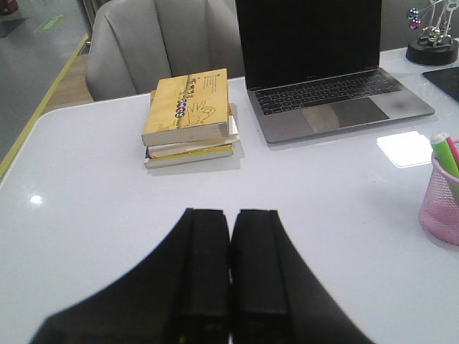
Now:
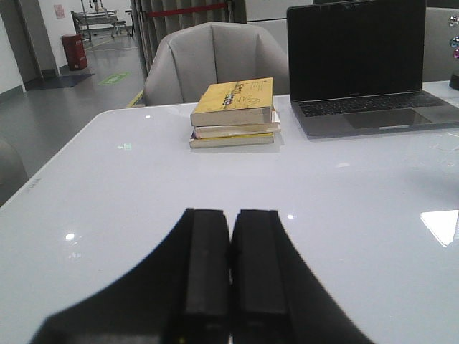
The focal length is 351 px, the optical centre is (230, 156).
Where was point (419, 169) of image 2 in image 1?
[378, 186]
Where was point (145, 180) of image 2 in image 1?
[101, 222]
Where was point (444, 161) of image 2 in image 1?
[401, 173]
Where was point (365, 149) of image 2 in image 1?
[325, 159]
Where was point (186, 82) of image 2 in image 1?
[133, 59]
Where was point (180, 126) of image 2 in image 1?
[132, 133]
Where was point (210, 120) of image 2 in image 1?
[164, 139]
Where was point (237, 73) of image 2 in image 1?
[188, 43]
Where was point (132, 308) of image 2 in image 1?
on the gripper
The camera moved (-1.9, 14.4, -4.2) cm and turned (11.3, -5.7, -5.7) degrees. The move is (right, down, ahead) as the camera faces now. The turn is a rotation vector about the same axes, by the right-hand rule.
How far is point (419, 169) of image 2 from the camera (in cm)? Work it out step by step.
Same point in image 1: (378, 186)
Lens distortion: small
With the camera's turn undone = (378, 186) rotated by (-11.3, 5.7, 5.7) degrees = (421, 279)
Shift in y = 279 - 169 = 110 px
Pixels from centre = 279 - 156 = 123 px
Depth = (focal length · move down - pixels from centre · move ahead) / shift = (351 · 14.4 - 123 · (-4.2)) / 110 = (5054.4 - (-516.6)) / 110 = 5571 / 110 = 50.6 cm
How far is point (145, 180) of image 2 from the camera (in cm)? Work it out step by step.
Same point in image 1: (101, 222)
Lens distortion: small
With the camera's turn undone = (101, 222) rotated by (-11.3, 5.7, 5.7) degrees = (124, 282)
Shift in y = 282 - 180 = 102 px
Pixels from centre = 282 - 156 = 126 px
Depth = (focal length · move down - pixels from centre · move ahead) / shift = (351 · 14.4 - 126 · (-4.2)) / 102 = (5054.4 - (-529.2)) / 102 = 5583.6 / 102 = 54.7 cm
